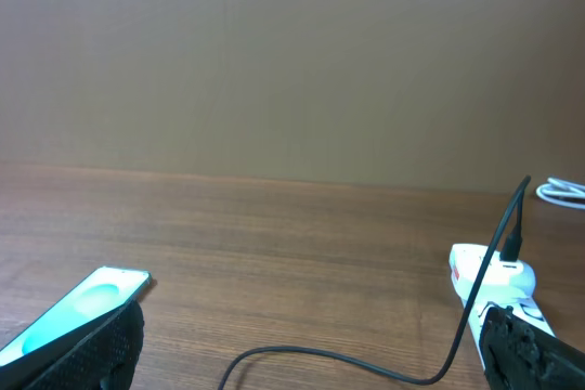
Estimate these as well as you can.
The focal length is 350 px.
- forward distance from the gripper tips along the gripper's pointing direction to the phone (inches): 9
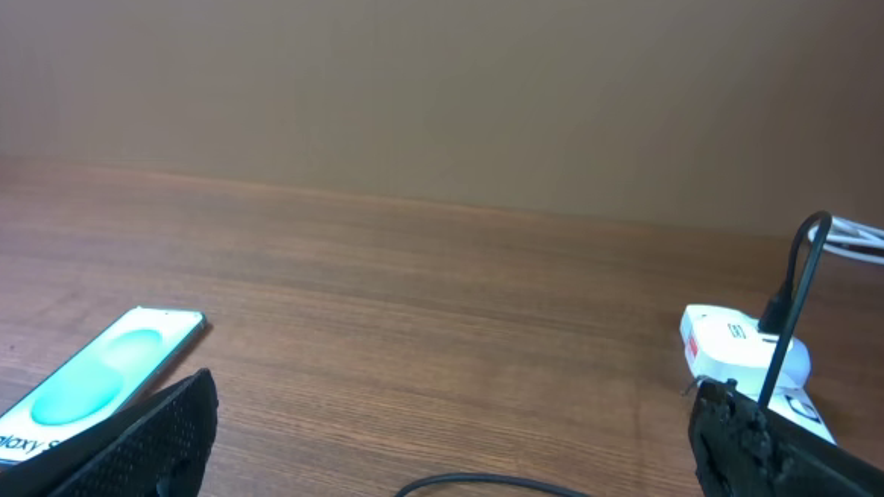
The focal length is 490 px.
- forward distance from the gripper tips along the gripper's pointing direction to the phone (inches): 8
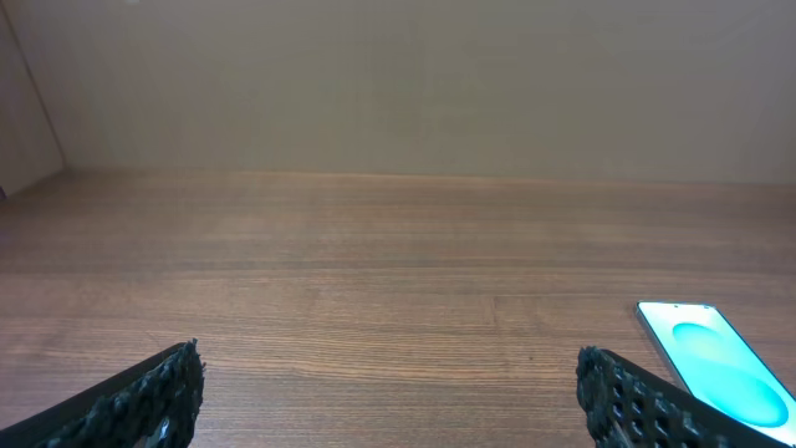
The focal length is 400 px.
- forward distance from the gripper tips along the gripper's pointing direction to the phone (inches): 6
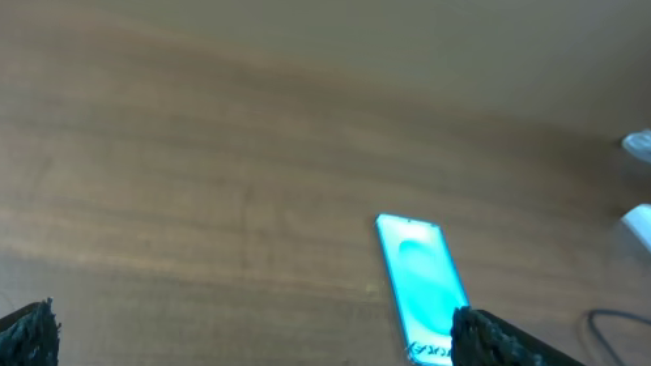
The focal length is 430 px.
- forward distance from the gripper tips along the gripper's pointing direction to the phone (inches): 8
